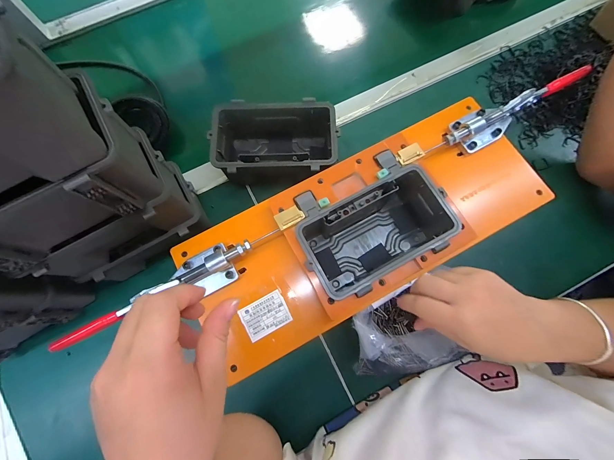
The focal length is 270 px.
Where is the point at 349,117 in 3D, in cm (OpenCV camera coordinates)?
(7.3, -19.3, 46.0)

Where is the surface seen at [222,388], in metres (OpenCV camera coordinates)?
(-0.055, 0.103, 0.175)

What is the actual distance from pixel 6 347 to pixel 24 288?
143 mm

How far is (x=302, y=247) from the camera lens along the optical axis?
304 millimetres

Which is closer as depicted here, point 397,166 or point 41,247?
point 41,247

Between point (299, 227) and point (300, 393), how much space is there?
23.3 cm

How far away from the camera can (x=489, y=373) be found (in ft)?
0.919

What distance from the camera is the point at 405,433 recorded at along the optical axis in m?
0.257

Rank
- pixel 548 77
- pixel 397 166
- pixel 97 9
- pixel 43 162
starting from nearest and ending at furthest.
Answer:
pixel 43 162, pixel 397 166, pixel 548 77, pixel 97 9

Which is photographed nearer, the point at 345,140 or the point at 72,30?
the point at 345,140

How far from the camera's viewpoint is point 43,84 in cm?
17.0

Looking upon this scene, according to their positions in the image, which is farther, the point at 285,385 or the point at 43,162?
the point at 285,385

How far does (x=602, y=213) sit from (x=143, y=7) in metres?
0.914

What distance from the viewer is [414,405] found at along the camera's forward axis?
278mm

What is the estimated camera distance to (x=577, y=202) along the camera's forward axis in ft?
1.386

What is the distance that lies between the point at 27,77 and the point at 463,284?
0.357 metres

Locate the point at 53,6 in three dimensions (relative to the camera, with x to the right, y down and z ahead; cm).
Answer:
(-49.2, -43.4, 52.1)

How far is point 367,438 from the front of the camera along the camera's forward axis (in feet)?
0.873

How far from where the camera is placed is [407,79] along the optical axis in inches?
18.77

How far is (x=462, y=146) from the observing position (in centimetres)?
35.5

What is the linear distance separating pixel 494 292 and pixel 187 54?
1440 mm

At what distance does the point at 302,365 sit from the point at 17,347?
394 millimetres

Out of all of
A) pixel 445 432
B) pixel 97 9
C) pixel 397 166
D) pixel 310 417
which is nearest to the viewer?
pixel 445 432
